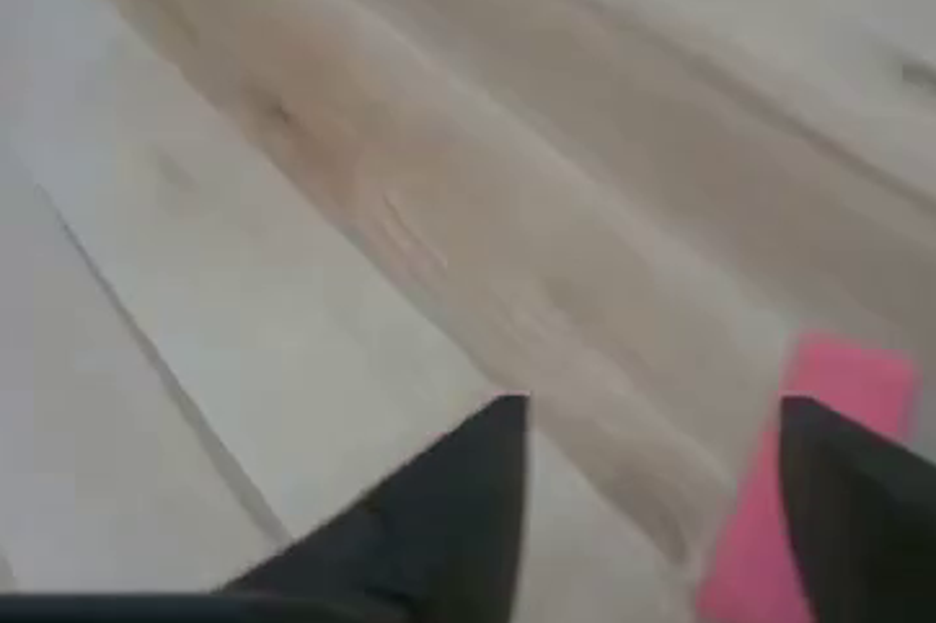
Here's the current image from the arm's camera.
The TCP reaches the eraser at column 756, row 562 after a tool-frame translation of 17 mm to the right, 29 mm down and 9 mm forward.
